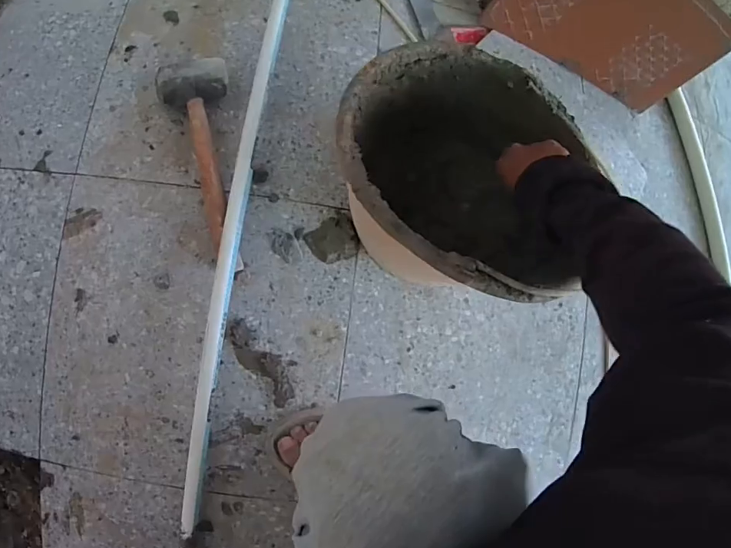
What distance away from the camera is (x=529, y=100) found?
1.593ft

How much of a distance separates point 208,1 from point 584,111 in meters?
0.64

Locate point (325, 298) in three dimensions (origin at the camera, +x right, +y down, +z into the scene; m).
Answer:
(-0.052, 0.031, 0.610)

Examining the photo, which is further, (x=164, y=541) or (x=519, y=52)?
(x=519, y=52)

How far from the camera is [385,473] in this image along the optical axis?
23.4 centimetres

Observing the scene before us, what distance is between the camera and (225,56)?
596 mm

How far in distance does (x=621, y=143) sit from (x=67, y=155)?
91.2cm

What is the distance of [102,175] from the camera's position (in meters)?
0.54

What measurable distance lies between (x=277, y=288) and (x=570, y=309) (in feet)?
1.51

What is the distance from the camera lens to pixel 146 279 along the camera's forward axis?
549 mm

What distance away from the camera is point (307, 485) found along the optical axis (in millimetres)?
251

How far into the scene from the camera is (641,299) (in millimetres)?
298

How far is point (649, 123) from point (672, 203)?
165 millimetres

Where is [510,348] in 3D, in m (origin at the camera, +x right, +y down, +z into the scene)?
(0.218, 0.109, 0.677)

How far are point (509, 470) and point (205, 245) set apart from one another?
44.6cm

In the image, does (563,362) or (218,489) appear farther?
(563,362)

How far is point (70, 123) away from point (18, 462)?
1.631 ft

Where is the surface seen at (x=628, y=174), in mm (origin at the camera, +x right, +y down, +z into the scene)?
(482, -180, 750)

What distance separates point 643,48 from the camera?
64.3 cm

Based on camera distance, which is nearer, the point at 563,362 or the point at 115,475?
the point at 115,475

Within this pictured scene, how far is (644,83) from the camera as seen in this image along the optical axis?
710 mm
